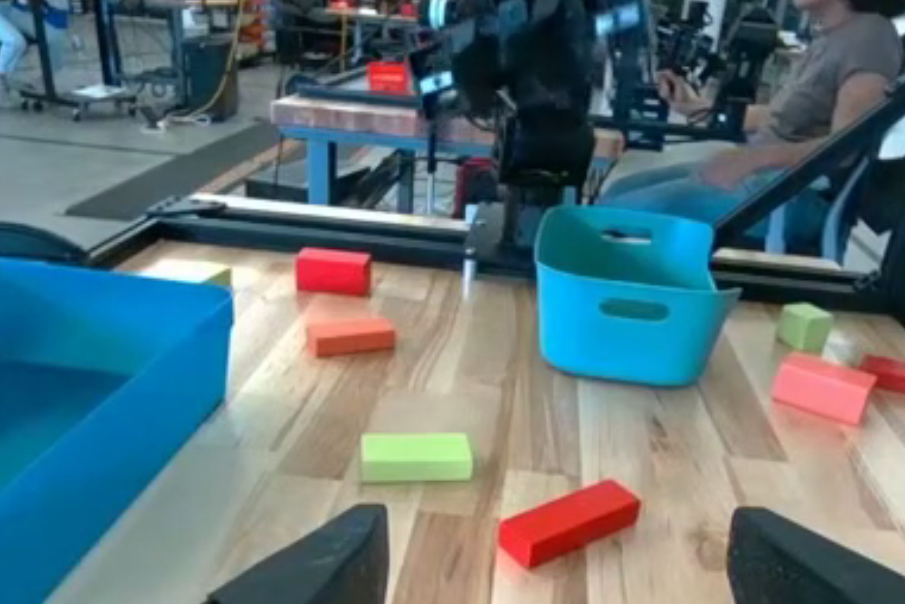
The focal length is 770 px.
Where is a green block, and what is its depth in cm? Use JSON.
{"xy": [400, 455], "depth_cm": 42.6}
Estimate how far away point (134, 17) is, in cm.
470.0
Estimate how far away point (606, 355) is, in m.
0.545
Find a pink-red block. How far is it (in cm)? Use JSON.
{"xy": [580, 519], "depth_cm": 38.5}
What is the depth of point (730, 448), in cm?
49.1
